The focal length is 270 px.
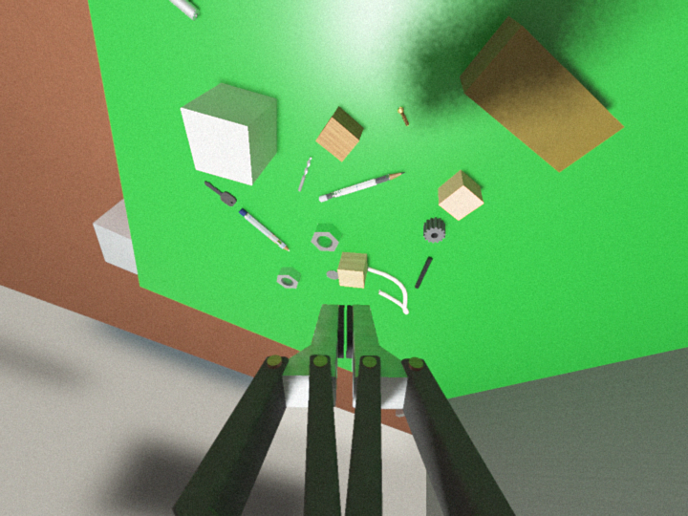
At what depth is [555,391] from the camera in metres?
0.589

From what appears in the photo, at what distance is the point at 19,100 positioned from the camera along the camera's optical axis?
4.586 feet

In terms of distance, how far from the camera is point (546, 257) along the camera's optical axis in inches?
14.70

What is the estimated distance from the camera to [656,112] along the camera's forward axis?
0.776 feet

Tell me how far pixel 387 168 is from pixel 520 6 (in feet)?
0.547

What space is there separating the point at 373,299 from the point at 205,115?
39.7 cm

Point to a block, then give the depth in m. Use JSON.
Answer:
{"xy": [340, 134], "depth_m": 0.274}

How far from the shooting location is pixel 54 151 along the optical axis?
1.606 metres

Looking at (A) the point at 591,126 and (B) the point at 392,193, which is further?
(B) the point at 392,193

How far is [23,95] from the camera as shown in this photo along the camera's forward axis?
4.490 feet

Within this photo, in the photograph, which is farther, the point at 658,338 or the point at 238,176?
the point at 658,338

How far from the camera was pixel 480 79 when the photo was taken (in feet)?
0.681

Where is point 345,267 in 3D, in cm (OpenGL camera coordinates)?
(0.2, -1.4, -42.3)

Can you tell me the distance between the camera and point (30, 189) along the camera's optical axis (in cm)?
192.0

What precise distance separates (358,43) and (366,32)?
0.034ft

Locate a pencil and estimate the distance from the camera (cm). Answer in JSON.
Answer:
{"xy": [359, 186], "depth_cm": 34.2}

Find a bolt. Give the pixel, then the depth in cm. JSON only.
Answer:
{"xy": [403, 116], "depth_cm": 27.5}

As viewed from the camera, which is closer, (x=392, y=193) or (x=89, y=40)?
(x=392, y=193)

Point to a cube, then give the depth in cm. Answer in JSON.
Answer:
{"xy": [460, 195], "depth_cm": 29.5}

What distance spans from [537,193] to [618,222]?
0.339 ft

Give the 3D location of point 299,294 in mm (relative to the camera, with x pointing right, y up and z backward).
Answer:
(-93, -77, -570)

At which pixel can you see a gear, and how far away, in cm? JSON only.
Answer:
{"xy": [434, 229], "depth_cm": 35.0}
